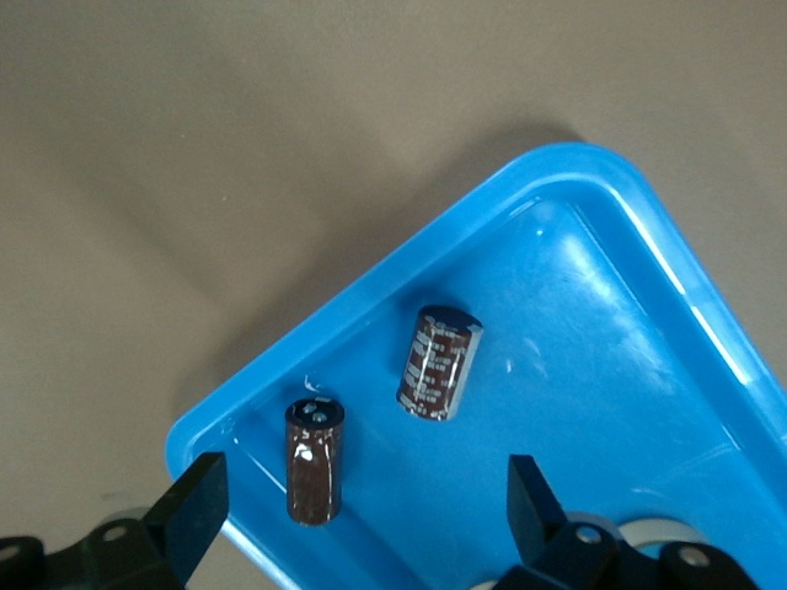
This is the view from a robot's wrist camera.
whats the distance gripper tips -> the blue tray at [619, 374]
About 0.138 m.

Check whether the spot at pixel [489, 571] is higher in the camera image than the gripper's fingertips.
No.

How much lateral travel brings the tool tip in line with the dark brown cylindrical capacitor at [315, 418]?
Something like 0.030 m left.

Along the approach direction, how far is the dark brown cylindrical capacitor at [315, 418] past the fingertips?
Something like 0.069 m.

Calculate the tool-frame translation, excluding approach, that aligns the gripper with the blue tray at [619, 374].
Move 0.118 m right and 0.020 m up.

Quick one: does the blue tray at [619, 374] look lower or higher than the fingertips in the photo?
The blue tray at [619, 374] is higher in the photo.

